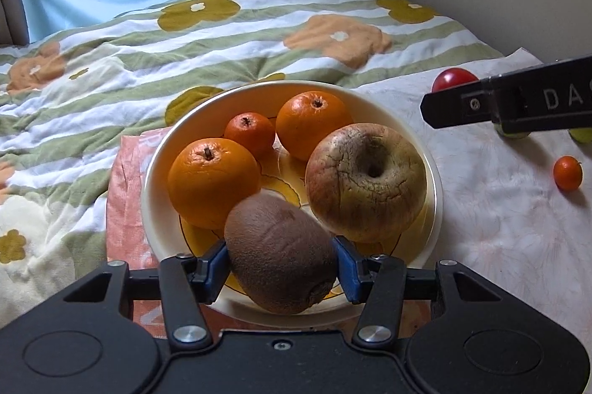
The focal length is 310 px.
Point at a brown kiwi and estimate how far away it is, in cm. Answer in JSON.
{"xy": [283, 257], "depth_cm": 11.8}
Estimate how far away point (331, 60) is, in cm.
66.4
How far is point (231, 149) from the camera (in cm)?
18.9
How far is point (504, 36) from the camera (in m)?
0.801
